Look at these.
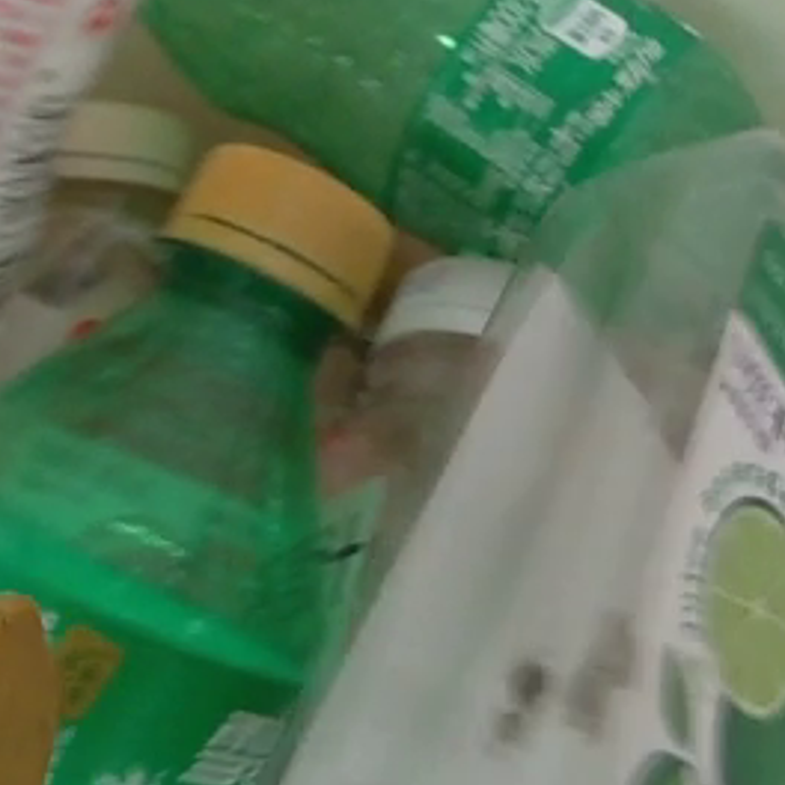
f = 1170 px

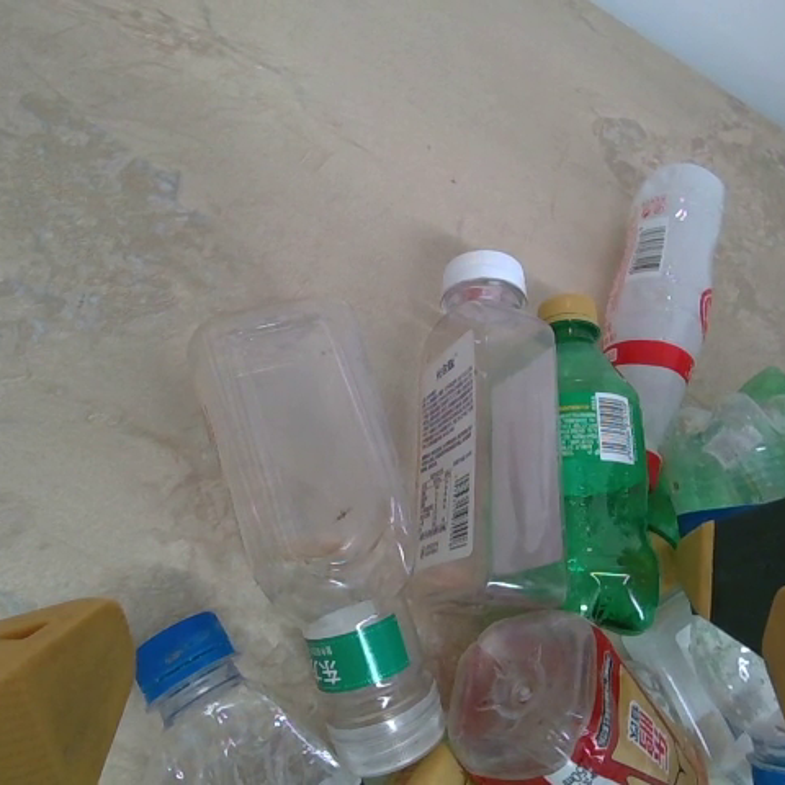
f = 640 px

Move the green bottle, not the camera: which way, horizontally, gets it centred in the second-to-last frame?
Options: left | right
right
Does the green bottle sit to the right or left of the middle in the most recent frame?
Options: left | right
right
